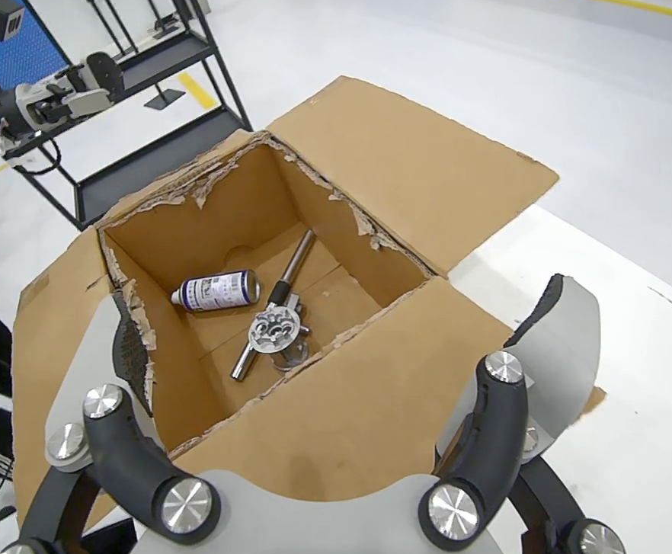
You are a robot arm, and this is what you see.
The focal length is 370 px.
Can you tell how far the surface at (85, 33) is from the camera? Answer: 3243 mm
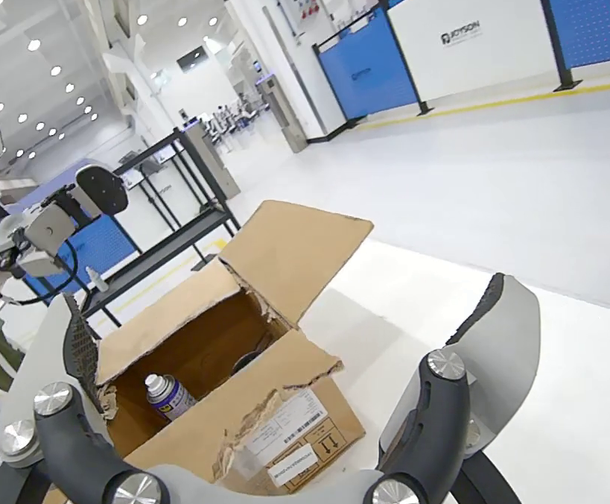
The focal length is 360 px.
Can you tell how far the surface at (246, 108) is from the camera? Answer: 5640 mm
